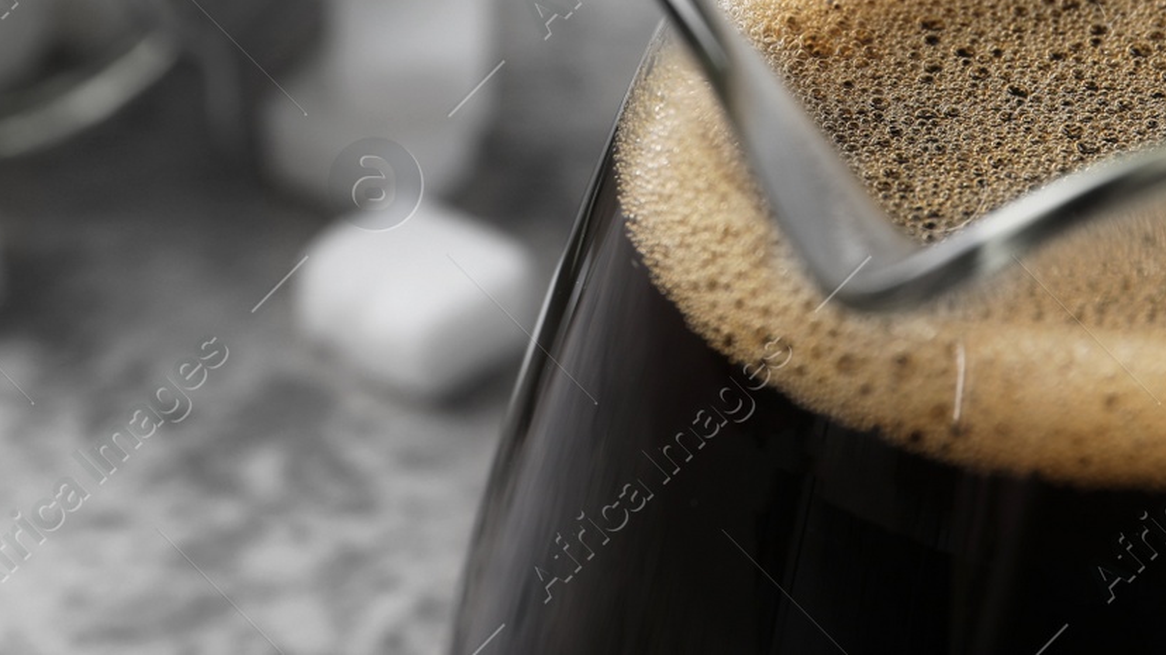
Width of the white sugar cube at column 420, row 300 greater than 3 cm?
No
What distance is the coffee foam from the camera at in centimetres?
19.5 cm
